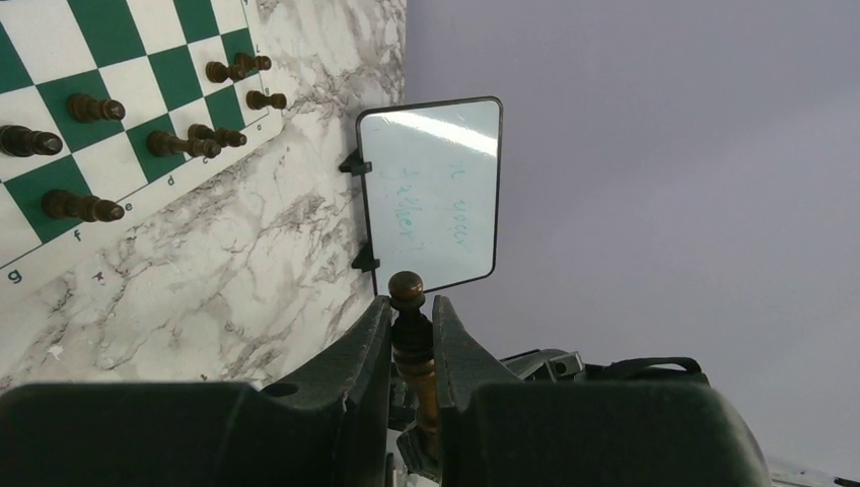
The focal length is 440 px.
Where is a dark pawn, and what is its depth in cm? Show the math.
Position in the image: (64, 205)
Edges: (41, 202), (124, 210)
Size in pixels = √((124 - 41)² + (210 - 202)²) = 83 px
Actual size ≈ 4.6 cm
Distance = focal length × actual size / size in pixels = 440 × 4.6 / 83 = 24.4 cm
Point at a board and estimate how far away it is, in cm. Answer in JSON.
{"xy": [431, 142], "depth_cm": 60.2}
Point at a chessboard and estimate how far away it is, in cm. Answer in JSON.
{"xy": [138, 103], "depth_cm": 27.9}
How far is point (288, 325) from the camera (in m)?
0.49
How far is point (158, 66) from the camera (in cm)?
29.0
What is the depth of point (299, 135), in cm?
47.0
